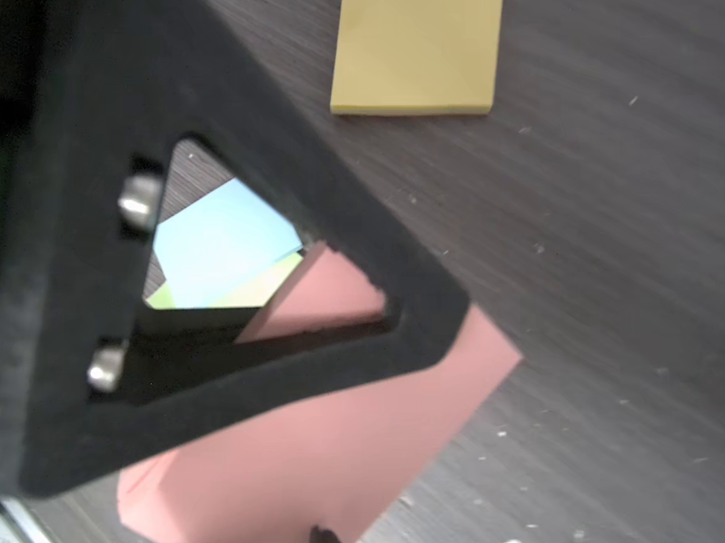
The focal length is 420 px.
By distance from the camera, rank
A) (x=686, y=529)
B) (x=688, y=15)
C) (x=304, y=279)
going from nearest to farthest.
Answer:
(x=304, y=279), (x=686, y=529), (x=688, y=15)

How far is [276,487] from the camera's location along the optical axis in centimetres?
8.0

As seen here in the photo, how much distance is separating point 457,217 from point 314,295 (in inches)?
6.34

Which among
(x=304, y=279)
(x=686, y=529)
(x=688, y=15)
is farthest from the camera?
(x=688, y=15)

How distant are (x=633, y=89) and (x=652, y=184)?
1.60 inches

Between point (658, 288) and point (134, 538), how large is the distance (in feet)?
0.971

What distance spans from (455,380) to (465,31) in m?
0.184

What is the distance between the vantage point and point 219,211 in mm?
223

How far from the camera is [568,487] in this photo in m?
0.209

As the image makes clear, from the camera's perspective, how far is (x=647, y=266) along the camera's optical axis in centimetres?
21.8

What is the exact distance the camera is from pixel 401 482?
0.312 ft

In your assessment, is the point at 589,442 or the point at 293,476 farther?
the point at 589,442

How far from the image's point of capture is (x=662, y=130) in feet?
0.733

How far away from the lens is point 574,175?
22.4 cm

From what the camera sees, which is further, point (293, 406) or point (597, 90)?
point (597, 90)

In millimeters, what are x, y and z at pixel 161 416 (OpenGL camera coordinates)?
(-29, -20, -55)

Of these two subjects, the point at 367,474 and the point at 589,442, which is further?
the point at 589,442

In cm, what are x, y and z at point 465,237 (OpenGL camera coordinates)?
(4.6, 1.4, -22.4)

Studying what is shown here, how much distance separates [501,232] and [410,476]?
0.150 metres

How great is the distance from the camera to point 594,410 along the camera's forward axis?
21.2 centimetres

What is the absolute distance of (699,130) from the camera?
0.222 m

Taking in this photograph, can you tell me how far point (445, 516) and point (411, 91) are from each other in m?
0.194

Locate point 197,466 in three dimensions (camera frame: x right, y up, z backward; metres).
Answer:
(-0.031, -0.035, -0.071)
